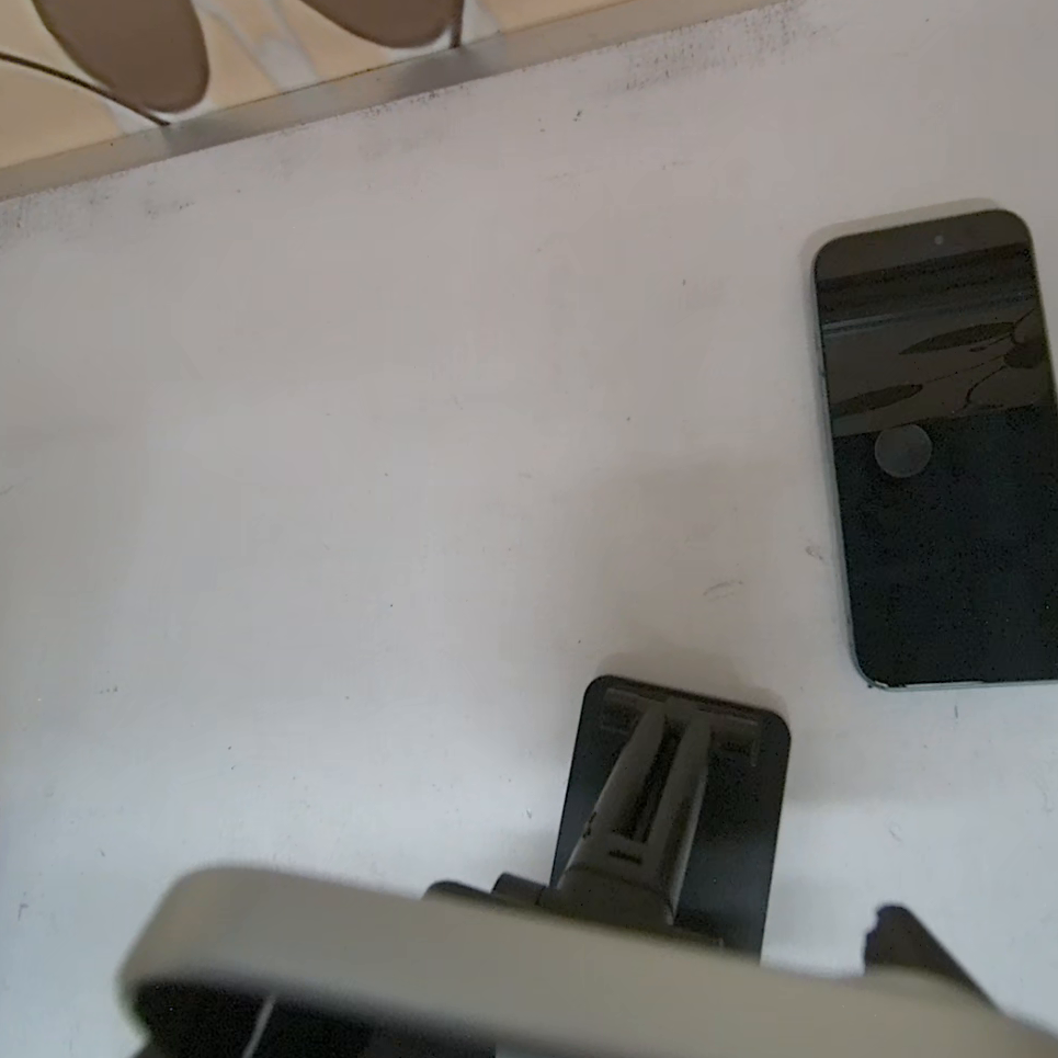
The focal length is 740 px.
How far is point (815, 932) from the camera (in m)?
0.233
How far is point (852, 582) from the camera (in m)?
0.243
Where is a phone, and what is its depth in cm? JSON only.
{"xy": [958, 526], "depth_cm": 24.0}
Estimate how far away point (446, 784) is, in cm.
26.7
